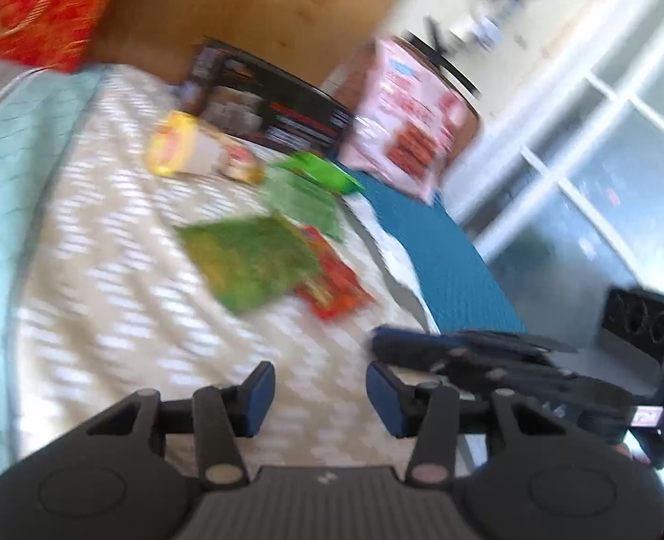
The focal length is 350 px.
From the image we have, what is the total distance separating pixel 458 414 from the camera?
0.257 ft

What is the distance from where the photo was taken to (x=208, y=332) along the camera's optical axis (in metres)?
0.16

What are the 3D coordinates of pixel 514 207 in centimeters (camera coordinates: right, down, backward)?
(38.5, -13.5, -65.4)

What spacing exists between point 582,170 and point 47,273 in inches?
31.40

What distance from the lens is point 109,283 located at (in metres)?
0.14

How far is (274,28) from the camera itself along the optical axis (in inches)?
15.79

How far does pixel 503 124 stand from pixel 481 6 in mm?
313

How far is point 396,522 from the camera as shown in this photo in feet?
0.14

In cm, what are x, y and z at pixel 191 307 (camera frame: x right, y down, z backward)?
(-6.8, 1.8, -15.9)

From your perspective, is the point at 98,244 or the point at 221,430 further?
the point at 98,244

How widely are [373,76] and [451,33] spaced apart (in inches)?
7.75

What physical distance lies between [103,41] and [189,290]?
405 mm

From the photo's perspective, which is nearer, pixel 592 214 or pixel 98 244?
pixel 98 244

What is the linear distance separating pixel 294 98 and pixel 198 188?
7.13 inches

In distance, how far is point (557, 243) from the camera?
0.59 m

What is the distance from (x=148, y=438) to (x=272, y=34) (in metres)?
0.51

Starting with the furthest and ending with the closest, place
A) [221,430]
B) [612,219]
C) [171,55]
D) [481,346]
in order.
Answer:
1. [612,219]
2. [171,55]
3. [481,346]
4. [221,430]

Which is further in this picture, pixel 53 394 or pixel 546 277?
pixel 546 277

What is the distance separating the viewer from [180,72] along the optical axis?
0.39 meters

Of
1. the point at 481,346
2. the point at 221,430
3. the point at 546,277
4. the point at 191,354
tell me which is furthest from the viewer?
the point at 546,277

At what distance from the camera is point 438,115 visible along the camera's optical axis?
1.734 feet

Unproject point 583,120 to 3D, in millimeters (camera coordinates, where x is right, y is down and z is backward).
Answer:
(566, -345, -578)

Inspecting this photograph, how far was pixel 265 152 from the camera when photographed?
359 mm
